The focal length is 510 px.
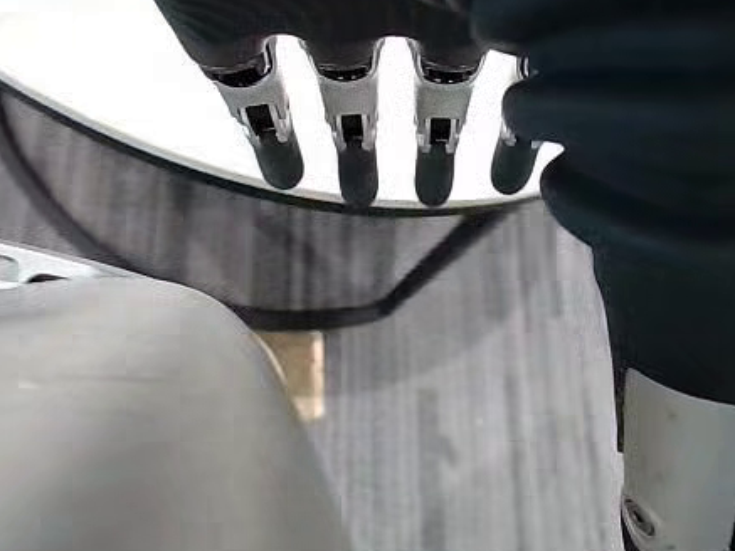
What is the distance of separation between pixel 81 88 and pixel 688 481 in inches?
12.28

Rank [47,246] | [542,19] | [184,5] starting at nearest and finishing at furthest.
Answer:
[542,19]
[184,5]
[47,246]

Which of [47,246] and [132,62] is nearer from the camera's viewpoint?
[132,62]

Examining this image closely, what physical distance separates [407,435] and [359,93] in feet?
1.77

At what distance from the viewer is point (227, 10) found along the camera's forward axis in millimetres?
91

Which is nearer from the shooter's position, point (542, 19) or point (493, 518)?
point (542, 19)

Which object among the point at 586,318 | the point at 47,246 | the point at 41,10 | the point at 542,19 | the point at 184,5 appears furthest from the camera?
the point at 586,318

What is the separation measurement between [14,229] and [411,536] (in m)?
0.56

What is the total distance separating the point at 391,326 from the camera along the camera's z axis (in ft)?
2.16

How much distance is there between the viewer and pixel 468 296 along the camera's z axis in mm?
695

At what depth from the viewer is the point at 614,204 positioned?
0.06 metres

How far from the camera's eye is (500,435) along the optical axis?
64.8 centimetres

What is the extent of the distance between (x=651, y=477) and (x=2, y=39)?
338 mm

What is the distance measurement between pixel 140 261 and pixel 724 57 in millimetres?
635

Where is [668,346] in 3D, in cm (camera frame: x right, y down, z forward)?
(4.2, 1.0, 6.8)

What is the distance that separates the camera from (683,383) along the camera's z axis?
0.07 metres

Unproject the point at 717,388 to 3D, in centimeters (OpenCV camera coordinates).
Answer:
(4.9, 1.6, 6.7)

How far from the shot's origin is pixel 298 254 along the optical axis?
658 mm

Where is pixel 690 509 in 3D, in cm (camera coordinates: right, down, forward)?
(5.5, 4.0, 7.9)

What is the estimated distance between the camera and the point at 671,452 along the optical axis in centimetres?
7.6

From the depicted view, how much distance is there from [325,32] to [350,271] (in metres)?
0.58

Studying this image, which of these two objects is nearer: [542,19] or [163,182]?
[542,19]

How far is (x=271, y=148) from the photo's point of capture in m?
0.16
